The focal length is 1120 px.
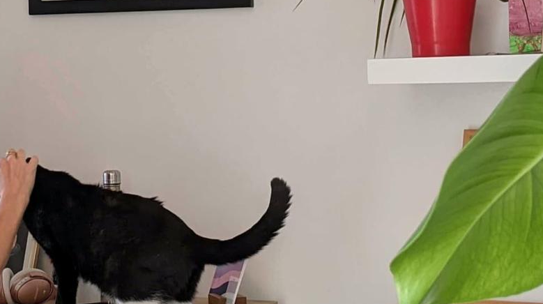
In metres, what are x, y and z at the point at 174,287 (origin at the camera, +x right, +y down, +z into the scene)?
(-0.18, 0.26, 2.10)

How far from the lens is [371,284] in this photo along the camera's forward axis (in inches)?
96.6

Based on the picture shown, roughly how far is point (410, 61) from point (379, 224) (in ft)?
1.32

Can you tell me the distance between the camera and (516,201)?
1.40 feet

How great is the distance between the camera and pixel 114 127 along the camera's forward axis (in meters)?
2.63

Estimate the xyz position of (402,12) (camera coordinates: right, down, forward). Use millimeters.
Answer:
(275, -296, 2430)

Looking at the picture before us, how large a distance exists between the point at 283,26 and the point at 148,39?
0.33m

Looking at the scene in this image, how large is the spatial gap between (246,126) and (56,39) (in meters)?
0.53

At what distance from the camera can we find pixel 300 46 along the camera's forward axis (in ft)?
8.19

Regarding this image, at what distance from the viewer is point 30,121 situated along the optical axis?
269 cm

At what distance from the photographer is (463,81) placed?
2.20m

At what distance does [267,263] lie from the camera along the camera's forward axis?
2519 mm

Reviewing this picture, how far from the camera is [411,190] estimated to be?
2.42 m

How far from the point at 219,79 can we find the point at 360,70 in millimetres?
320

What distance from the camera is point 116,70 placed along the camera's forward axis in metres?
2.63

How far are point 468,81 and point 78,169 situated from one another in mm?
957

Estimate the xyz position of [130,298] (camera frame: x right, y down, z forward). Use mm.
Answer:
(-261, 273, 2066)

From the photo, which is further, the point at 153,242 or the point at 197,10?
the point at 197,10

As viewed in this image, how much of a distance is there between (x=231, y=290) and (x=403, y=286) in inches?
79.0

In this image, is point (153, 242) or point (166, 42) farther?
point (166, 42)

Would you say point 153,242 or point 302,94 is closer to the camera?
point 153,242
